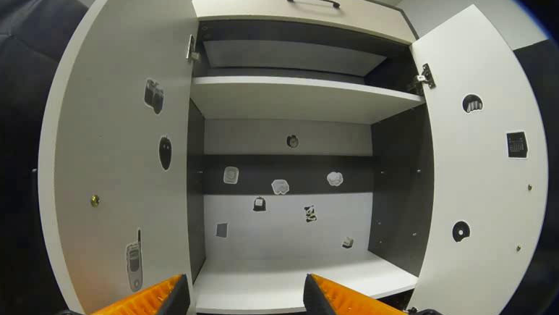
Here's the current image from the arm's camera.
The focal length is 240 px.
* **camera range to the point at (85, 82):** 0.09 m.
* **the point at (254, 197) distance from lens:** 0.56 m.
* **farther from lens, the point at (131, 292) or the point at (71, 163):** The point at (131, 292).
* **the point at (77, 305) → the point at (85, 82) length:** 0.14 m.
